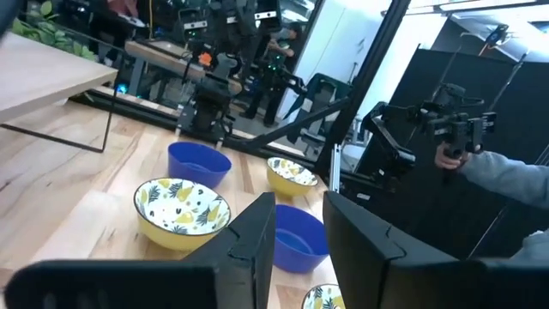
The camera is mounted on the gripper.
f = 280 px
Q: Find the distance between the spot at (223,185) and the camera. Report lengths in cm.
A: I'd estimate 57 cm.
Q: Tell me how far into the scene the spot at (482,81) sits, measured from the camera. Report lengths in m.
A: Depth: 2.28 m.
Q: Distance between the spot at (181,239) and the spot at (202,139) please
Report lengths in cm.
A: 46 cm
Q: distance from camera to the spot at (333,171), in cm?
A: It's about 79 cm away.
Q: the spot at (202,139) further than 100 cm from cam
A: No
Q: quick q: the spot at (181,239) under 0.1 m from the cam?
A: No
